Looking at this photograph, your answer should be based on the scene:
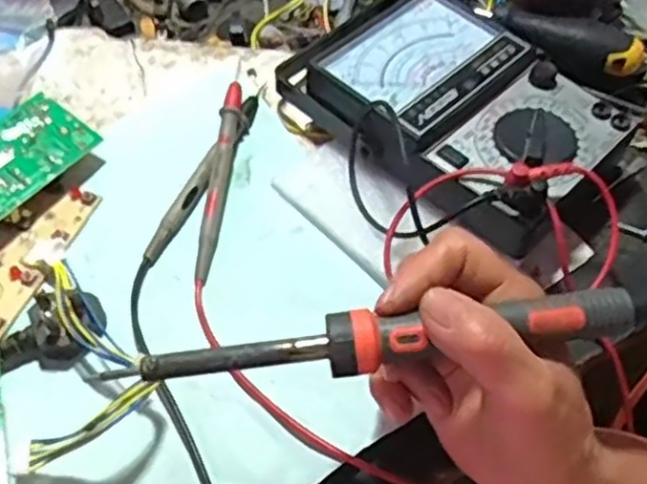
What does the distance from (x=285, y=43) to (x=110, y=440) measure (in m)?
0.285

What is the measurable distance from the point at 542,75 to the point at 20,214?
308mm

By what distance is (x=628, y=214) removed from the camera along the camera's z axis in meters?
0.431

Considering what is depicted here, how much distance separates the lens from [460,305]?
277 mm

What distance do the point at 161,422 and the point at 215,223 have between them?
0.113 metres

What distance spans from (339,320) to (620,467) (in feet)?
0.460

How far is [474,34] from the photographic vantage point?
1.472 feet

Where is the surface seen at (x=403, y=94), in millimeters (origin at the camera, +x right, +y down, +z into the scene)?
(46, -83, 420)

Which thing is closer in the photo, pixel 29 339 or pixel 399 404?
pixel 399 404

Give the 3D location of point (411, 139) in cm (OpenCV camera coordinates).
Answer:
(4.7, -5.5, 39.9)

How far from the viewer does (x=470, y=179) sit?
39.1 cm

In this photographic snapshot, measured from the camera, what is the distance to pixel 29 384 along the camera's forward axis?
0.368m

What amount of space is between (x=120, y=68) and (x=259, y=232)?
15.2 centimetres

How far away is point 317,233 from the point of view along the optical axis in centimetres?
41.4

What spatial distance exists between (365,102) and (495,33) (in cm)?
10.1

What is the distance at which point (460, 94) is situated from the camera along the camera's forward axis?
0.418 meters

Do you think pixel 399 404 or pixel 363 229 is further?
pixel 363 229

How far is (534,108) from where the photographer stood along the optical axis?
42.5cm

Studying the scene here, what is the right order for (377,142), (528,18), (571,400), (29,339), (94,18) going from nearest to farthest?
(571,400) < (29,339) < (377,142) < (528,18) < (94,18)

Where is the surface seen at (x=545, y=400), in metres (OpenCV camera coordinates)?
(0.083, 0.059, 0.274)

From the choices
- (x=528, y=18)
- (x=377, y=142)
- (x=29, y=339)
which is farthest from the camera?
(x=528, y=18)

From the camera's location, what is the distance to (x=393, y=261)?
39.9cm

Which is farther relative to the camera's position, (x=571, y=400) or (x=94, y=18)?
(x=94, y=18)
